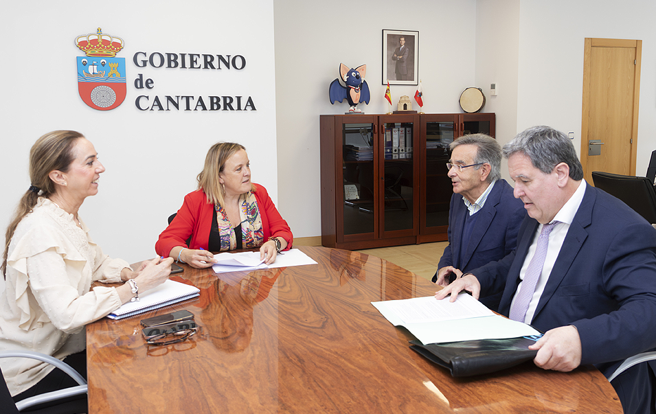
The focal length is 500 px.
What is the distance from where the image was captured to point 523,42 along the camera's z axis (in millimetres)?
5777

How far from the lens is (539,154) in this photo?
1597 mm

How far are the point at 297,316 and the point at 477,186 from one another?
1261mm

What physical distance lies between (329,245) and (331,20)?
2.63 meters

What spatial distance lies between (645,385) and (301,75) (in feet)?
16.0

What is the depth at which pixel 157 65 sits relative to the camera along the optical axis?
4016 millimetres

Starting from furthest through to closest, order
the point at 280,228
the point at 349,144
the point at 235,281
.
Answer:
1. the point at 349,144
2. the point at 280,228
3. the point at 235,281

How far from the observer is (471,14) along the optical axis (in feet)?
21.0

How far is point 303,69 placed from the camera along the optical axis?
5719 mm

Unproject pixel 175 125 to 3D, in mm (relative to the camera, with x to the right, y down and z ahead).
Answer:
(-1264, -678, 4117)

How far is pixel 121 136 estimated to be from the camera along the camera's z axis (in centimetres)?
399

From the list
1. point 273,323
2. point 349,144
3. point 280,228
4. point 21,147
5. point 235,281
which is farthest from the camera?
point 349,144

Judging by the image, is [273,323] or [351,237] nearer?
[273,323]

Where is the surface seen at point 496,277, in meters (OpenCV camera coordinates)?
(0.67, 0.28, 1.98)

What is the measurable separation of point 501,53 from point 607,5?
146 centimetres

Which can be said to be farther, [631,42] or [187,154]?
[631,42]

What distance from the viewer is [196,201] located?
272 cm

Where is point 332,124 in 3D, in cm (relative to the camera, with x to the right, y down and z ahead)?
(5, -92, 557)

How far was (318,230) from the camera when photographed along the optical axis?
6.12m

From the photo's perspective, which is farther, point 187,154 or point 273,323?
point 187,154

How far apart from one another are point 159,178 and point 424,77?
366 centimetres

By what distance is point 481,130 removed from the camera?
6246mm

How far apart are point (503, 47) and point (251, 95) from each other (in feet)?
11.2
